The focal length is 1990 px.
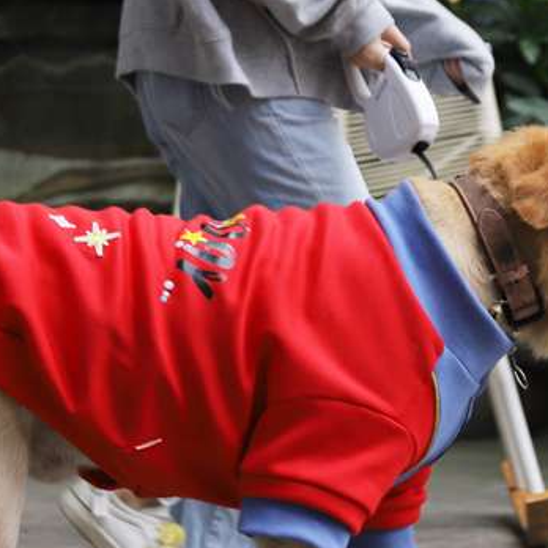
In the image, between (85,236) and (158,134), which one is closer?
(85,236)

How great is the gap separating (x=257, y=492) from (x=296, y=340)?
0.75 ft

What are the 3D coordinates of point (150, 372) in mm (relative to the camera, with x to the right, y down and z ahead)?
(-185, 147, 2985)

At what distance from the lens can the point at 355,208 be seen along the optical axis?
3.14m

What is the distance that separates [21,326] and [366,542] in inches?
26.5

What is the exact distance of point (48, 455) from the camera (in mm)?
3135

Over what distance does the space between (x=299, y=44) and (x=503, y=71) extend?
13.0ft

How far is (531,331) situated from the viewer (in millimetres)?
3213

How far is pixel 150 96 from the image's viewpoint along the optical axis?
4.07 metres

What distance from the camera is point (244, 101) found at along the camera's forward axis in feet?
12.9

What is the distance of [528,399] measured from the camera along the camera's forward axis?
301 inches

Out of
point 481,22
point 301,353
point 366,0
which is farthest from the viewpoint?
point 481,22

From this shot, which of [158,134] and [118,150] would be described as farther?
[118,150]

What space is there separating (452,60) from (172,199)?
186 inches

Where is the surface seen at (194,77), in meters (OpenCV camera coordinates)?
(-0.16, -0.38, 3.93)

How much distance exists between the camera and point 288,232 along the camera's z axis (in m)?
3.10

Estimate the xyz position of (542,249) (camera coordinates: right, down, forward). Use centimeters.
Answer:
(42, -4, 318)

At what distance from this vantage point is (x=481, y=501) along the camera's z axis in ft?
20.1

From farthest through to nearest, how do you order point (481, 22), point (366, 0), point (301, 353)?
point (481, 22) > point (366, 0) > point (301, 353)

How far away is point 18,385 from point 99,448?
166mm

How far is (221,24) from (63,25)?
5091mm

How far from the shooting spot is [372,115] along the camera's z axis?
3916 millimetres

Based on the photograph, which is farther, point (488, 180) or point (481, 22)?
point (481, 22)
